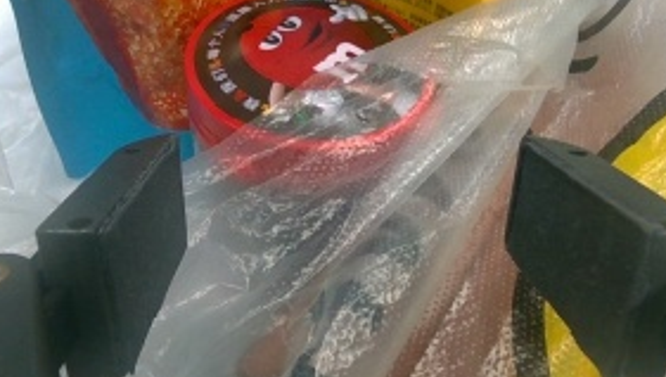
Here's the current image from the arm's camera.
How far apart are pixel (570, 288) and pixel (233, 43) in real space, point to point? Looks like 0.095 m.
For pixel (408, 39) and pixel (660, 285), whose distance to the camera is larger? pixel (408, 39)
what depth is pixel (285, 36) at Somewhere near 0.133 m.
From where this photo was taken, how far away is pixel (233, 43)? Looks like 0.130 m.
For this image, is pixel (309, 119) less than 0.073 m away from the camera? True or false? False.
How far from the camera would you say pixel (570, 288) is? It's about 0.085 m away.
